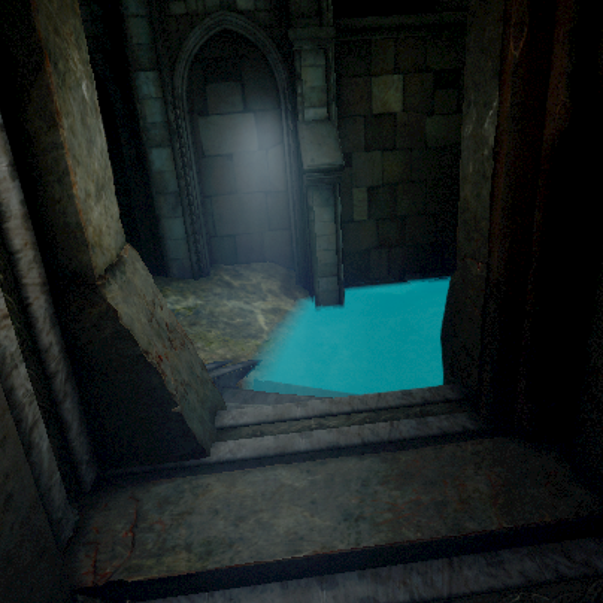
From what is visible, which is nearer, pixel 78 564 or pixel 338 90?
pixel 78 564

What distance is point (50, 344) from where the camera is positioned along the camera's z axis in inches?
92.0

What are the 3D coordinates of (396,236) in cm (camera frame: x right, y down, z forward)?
(199, -138, 989)

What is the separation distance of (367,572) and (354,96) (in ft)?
27.5

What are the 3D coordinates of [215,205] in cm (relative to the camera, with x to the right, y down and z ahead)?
(-172, -197, 962)

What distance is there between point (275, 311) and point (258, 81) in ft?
14.2

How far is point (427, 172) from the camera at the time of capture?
371 inches

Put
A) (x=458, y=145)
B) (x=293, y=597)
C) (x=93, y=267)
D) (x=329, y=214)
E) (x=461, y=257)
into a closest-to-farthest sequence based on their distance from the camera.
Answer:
(x=293, y=597), (x=93, y=267), (x=461, y=257), (x=329, y=214), (x=458, y=145)

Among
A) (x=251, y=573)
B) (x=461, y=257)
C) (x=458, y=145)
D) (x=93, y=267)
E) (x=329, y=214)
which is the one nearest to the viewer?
(x=251, y=573)

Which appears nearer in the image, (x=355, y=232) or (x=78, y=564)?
(x=78, y=564)

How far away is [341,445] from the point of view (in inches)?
112

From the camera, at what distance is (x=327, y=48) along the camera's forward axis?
7.94 metres

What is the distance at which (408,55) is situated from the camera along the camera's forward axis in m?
8.59

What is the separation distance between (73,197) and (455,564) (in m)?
2.38

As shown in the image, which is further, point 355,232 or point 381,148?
point 355,232

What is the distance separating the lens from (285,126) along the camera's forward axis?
8.72 metres

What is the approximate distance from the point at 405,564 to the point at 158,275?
27.3 feet

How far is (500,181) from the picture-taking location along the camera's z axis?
2.37 metres

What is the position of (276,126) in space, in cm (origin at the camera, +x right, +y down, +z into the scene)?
(-46, -342, 914)

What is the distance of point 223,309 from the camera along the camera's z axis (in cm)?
865

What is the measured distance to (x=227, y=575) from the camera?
2.16 metres

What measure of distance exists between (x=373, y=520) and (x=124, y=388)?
1.46m

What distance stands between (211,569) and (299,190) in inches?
304
